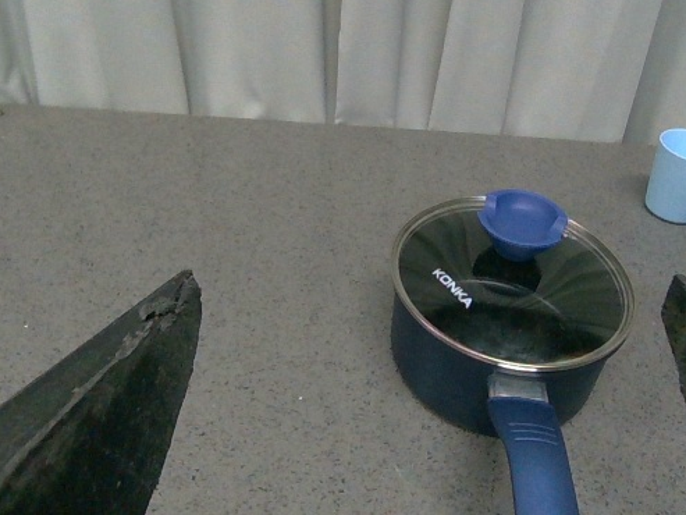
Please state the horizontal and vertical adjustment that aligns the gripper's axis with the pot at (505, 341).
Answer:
6.7 centimeters right and 17.7 centimeters down
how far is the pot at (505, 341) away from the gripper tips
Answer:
24.9 centimeters
